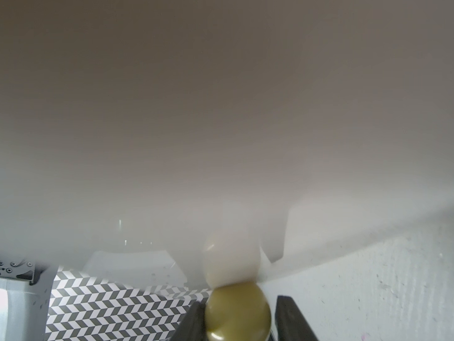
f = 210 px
### What distance is the olive knob seen at (237, 320) from the robot's fingertips? Use cm.
2.1 cm

